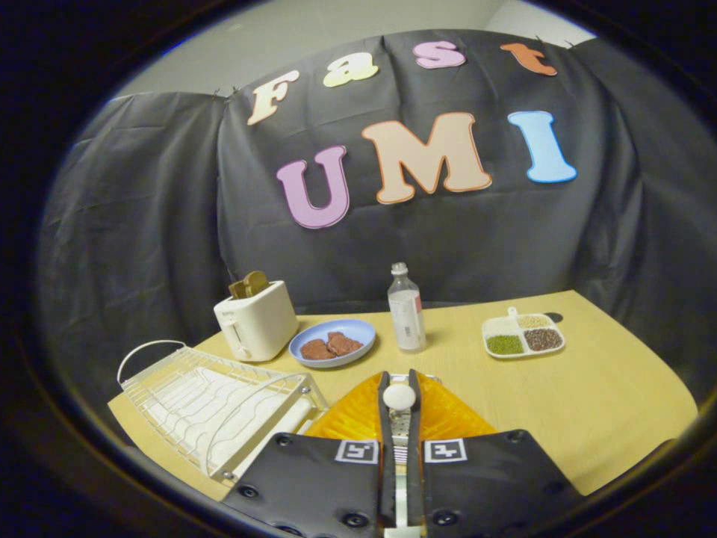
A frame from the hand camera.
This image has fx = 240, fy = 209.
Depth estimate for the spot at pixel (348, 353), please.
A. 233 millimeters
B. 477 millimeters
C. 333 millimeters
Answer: B
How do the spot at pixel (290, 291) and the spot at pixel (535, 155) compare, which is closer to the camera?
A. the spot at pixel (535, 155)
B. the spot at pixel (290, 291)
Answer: A
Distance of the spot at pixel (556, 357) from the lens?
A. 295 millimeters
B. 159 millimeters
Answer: A
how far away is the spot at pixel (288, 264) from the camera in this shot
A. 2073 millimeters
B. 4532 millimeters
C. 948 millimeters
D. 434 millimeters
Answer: C
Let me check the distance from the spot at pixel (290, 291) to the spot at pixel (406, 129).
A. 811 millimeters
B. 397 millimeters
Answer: A
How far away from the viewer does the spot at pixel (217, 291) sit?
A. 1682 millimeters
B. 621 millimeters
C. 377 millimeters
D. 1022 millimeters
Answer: D
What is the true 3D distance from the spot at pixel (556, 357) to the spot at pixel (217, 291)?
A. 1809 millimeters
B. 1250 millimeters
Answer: B
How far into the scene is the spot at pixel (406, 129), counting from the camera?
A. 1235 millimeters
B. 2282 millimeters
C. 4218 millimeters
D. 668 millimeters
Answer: D
